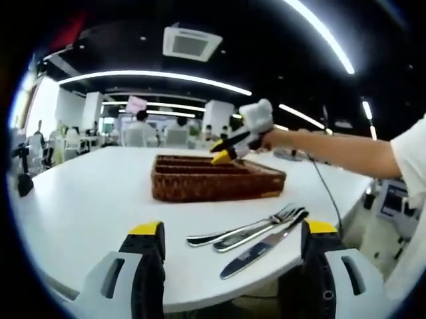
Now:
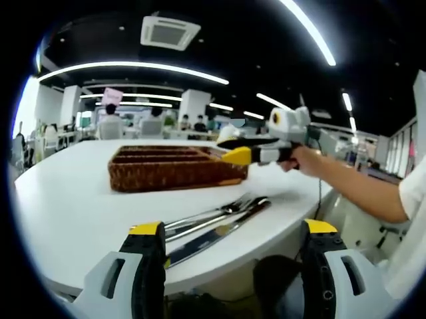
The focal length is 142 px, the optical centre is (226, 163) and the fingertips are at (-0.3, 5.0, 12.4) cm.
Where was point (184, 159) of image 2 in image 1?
[228, 172]
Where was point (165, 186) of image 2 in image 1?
[210, 197]
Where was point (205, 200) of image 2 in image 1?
[251, 212]
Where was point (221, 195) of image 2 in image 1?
[265, 207]
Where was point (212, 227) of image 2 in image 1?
[264, 236]
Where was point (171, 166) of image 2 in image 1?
[218, 178]
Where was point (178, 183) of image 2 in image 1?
[223, 195]
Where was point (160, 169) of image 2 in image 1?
[207, 180]
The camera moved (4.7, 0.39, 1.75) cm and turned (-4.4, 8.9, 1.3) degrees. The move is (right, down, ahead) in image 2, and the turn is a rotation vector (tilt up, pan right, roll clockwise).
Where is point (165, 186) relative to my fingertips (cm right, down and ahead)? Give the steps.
In image 1: (210, 197)
Lens distortion: too large to triangulate
Depth ≈ 26.0 cm
Right of the camera ≈ -12.2 cm
Down from the camera ≈ 4.5 cm
From the fingertips = (right, down, depth) - fingertips = (-12.2, 4.5, 26.0) - (-0.3, 5.0, 12.4) = (-11.9, -0.5, 13.6) cm
Between the fingers? no
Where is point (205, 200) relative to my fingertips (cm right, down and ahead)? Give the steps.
In image 1: (251, 212)
Lens distortion: too large to triangulate
Depth ≈ 24.3 cm
Right of the camera ≈ -3.8 cm
Down from the camera ≈ 6.5 cm
From the fingertips = (right, down, depth) - fingertips = (-3.8, 6.5, 24.3) - (-0.3, 5.0, 12.4) = (-3.5, 1.5, 11.9) cm
Between the fingers? no
